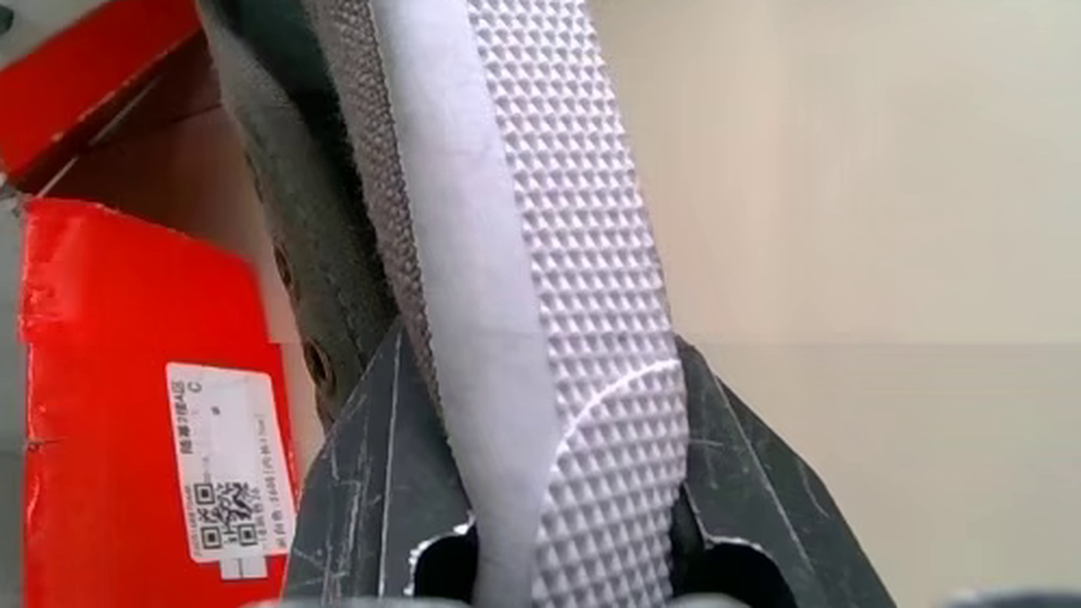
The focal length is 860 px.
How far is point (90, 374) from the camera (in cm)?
21.6
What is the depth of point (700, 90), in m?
0.20
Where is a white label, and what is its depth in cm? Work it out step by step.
Location: (231, 459)
Edge pixels: (222, 370), (247, 577)
Apparent size = √((247 - 222)² + (577 - 370)²) = 209 px
Physical size ≈ 5.8 cm
Distance = focal length × physical size / apparent size = 860 × 5.8 / 209 = 23.9 cm
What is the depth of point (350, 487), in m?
0.07
